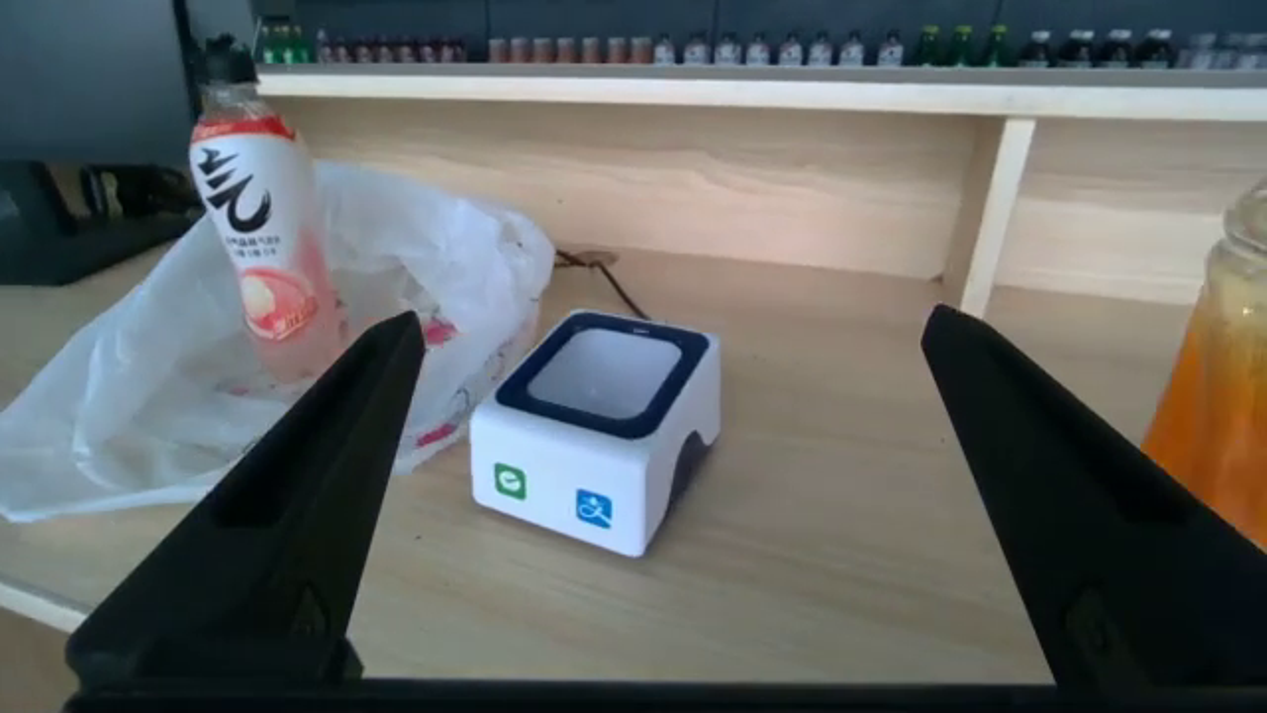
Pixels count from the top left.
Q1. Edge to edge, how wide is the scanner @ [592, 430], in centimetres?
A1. Something like 11.0 centimetres.

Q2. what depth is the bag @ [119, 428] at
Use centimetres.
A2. I'd estimate 37.5 centimetres.

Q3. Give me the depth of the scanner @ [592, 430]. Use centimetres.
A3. Roughly 29.9 centimetres.

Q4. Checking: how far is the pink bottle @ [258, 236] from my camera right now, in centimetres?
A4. Depth: 40.7 centimetres.

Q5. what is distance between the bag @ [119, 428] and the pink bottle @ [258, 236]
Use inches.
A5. That's roughly 5.3 inches.

